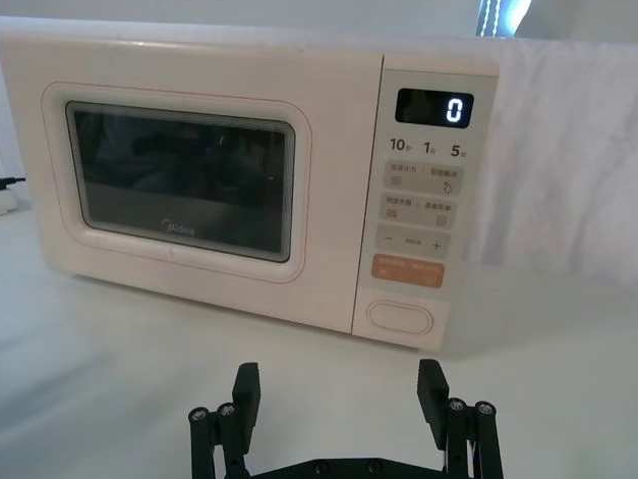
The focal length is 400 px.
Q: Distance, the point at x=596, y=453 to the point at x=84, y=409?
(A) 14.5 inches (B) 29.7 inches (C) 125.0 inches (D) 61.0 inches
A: (A)
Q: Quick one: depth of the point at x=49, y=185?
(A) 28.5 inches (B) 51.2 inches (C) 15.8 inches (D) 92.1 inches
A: (C)
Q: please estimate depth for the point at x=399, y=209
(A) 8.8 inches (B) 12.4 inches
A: (B)
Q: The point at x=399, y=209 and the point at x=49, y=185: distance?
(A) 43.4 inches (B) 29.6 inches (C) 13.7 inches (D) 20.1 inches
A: (C)
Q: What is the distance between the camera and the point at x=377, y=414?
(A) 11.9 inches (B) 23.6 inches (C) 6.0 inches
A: (A)
